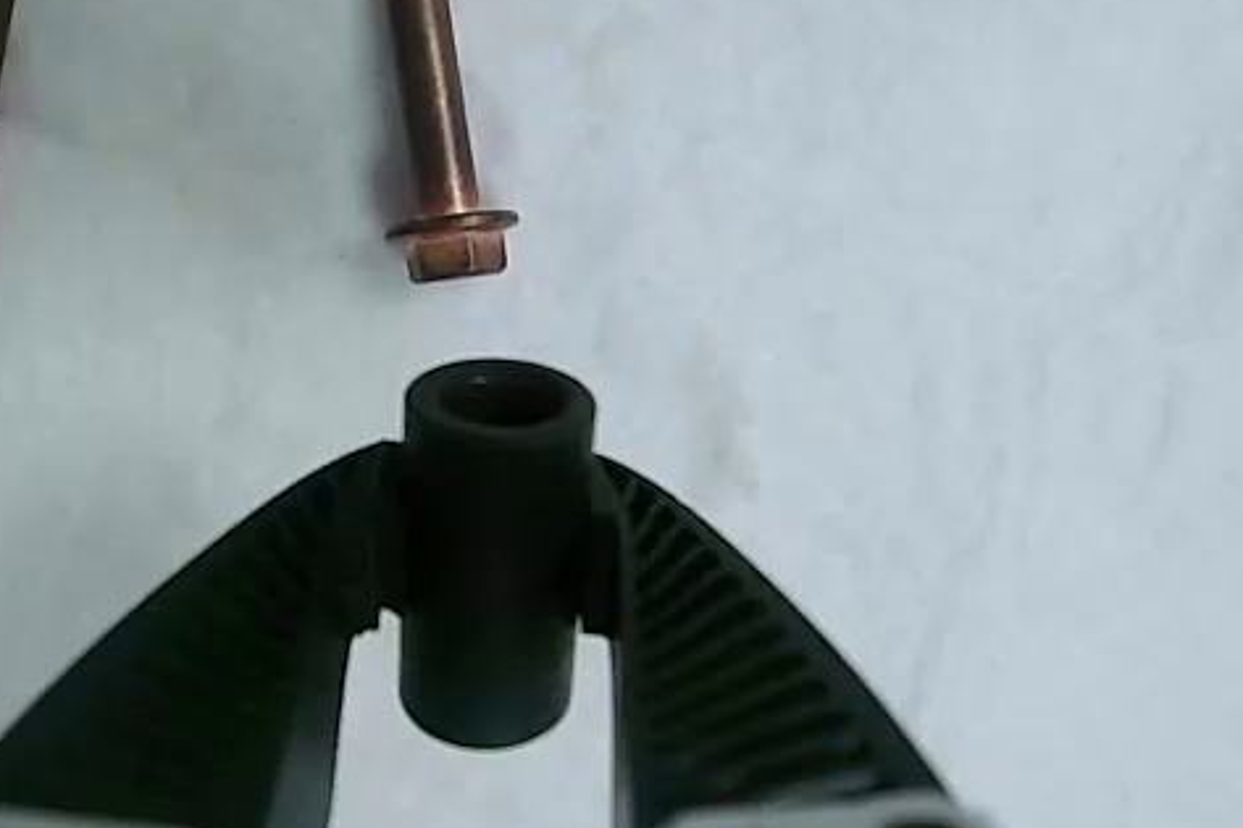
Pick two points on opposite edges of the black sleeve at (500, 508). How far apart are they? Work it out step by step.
True size ≈ 4.4 cm
Edge pixels: (500, 361), (500, 747)
Size in the image = 747 - 361 = 386 px
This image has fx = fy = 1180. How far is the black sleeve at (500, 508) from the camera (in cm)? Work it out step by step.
Distance from the camera = focal length * true size / size in the image = 1180 * 4.4 / 386 = 13.5 cm
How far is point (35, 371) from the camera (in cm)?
18.8
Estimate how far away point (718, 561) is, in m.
0.116
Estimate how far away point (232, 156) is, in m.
0.188
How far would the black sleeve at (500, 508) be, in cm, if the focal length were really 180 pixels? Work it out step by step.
Distance from the camera = focal length * true size / size in the image = 180 * 4.4 / 386 = 2.1 cm
